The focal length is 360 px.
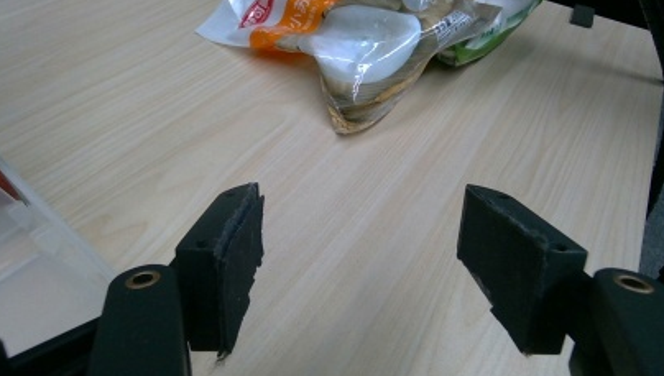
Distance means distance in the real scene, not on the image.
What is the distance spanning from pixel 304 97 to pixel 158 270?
0.718 feet

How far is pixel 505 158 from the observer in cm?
24.3

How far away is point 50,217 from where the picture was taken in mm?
197

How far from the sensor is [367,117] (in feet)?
0.82

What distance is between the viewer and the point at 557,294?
0.07 metres

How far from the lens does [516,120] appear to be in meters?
0.27

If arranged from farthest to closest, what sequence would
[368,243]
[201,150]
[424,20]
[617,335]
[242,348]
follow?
[424,20]
[201,150]
[368,243]
[242,348]
[617,335]

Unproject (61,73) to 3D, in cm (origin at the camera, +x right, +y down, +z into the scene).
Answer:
(-21.2, -9.0, 27.6)

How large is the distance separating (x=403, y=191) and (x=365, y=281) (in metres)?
0.07

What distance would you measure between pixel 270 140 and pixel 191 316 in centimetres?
18.1

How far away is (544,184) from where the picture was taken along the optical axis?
0.23 m

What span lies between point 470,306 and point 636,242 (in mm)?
115

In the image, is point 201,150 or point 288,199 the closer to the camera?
point 288,199

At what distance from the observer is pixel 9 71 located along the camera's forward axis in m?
0.27

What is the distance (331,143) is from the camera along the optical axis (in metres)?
0.24

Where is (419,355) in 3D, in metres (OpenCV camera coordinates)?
(0.040, 0.077, 0.163)

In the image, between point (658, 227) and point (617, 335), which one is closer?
point (617, 335)

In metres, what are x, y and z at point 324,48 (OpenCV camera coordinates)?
(-0.005, -0.099, 0.253)

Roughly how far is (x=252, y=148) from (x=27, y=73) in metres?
0.20

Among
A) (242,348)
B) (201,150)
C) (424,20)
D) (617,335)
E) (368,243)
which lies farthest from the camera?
(424,20)

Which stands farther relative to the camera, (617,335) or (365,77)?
(365,77)

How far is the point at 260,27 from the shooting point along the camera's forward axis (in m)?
0.30
